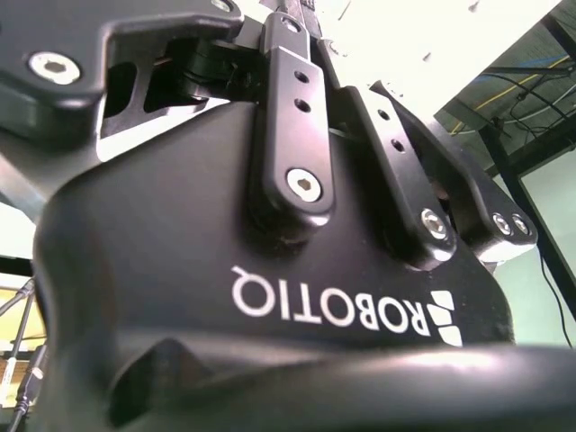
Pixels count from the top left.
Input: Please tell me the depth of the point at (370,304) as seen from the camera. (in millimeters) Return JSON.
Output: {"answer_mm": 73}
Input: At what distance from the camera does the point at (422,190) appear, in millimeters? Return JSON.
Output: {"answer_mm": 94}
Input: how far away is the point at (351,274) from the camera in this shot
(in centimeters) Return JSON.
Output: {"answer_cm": 7.5}
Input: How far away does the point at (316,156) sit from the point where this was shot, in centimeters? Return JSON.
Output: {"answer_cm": 8.2}
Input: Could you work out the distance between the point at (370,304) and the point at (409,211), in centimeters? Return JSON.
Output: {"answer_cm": 2.6}
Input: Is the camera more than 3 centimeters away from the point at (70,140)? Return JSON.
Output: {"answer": true}
